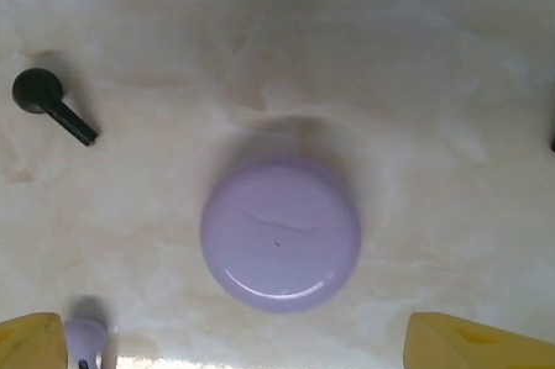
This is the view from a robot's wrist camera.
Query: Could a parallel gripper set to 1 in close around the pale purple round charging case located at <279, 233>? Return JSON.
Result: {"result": false}
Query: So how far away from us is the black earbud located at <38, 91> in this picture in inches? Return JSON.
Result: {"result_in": 6.2}
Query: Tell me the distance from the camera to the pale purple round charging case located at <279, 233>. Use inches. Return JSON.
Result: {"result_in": 5.6}
